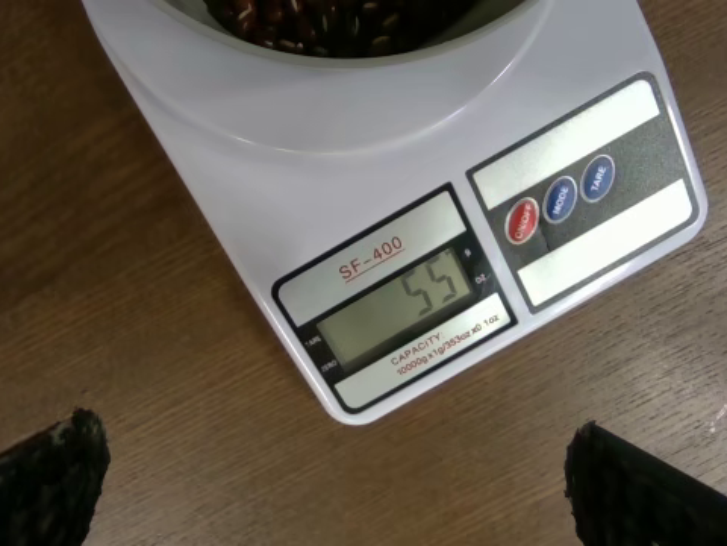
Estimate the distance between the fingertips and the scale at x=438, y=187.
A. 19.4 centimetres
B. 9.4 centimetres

B

